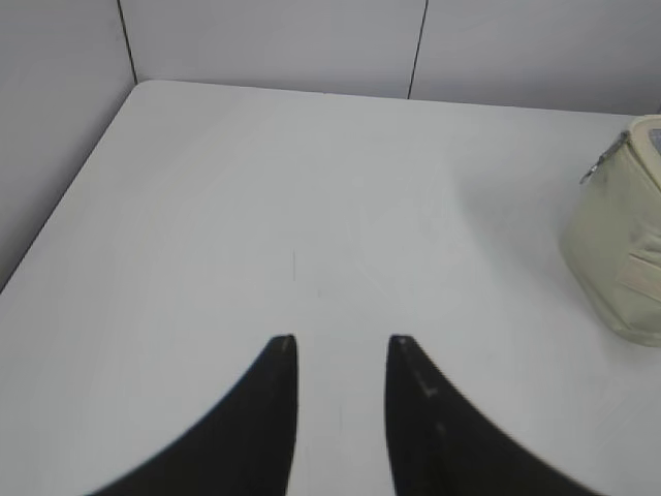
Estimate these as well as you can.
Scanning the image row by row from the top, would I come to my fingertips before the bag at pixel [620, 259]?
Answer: no
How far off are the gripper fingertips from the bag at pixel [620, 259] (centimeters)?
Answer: 36.2 cm
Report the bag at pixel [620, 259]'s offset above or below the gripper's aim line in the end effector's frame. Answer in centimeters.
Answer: down 8.8 cm
